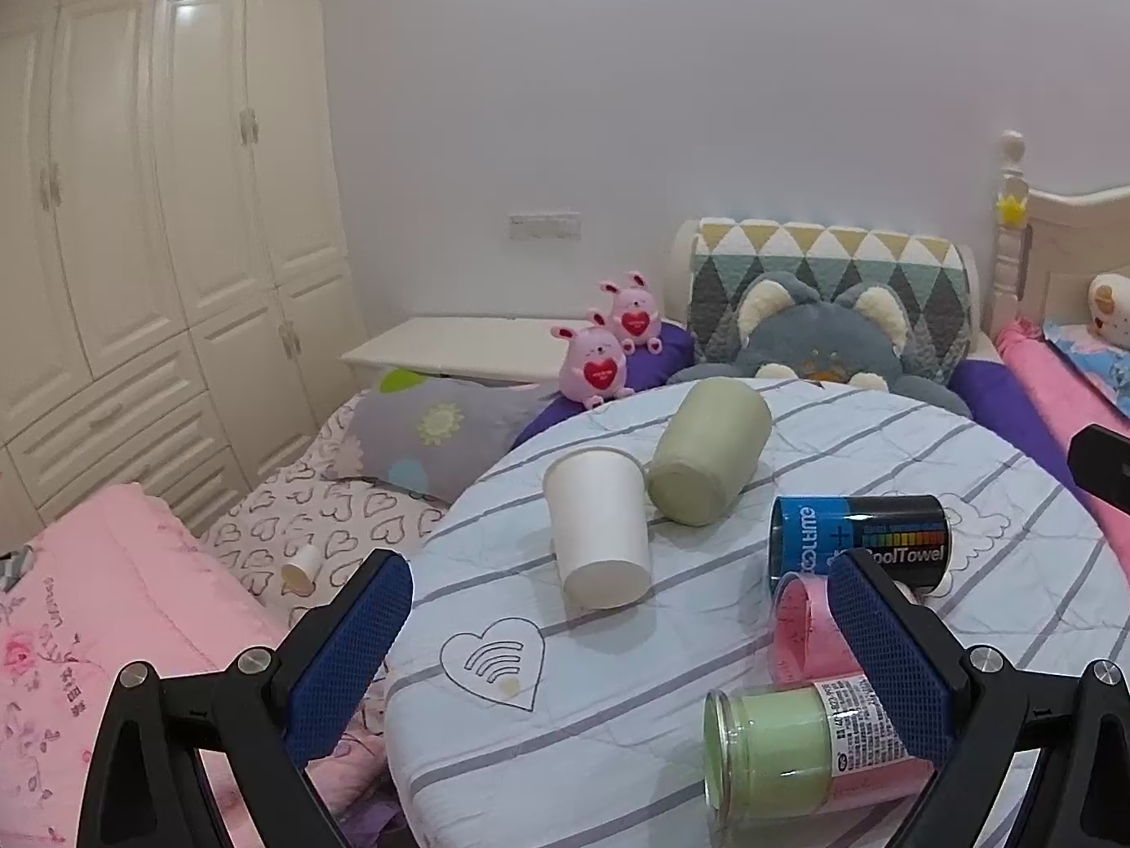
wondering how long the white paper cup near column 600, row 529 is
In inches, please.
4.1 in.
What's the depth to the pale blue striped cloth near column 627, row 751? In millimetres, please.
207 mm.
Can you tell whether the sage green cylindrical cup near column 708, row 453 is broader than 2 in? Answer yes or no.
Yes.
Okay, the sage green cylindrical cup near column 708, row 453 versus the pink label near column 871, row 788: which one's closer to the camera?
The pink label.
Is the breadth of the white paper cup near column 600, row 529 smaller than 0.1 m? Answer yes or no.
Yes.
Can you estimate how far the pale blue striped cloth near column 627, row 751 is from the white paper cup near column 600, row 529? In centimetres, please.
12.9 cm.
